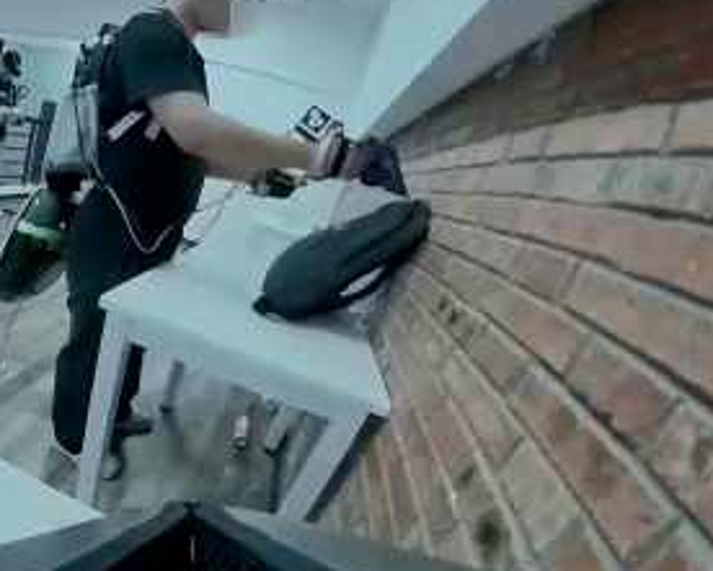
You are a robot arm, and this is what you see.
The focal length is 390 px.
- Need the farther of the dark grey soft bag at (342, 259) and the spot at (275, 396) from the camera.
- The dark grey soft bag at (342, 259).
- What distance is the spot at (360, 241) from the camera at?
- Around 36.0 inches.
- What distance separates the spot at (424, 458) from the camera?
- Around 21.6 inches.
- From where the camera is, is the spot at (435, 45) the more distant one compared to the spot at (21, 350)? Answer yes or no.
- No.
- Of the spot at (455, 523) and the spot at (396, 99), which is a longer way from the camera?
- The spot at (396, 99).
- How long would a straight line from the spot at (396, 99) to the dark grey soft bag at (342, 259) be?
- Around 25.5 inches.
